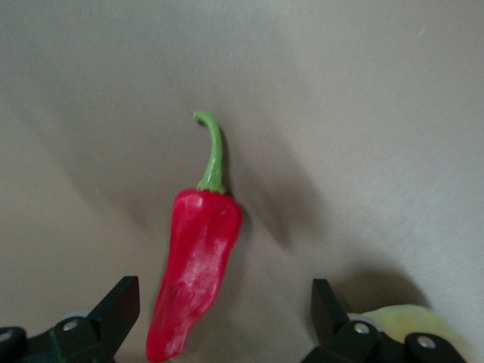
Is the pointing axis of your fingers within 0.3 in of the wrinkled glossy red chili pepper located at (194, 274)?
No.
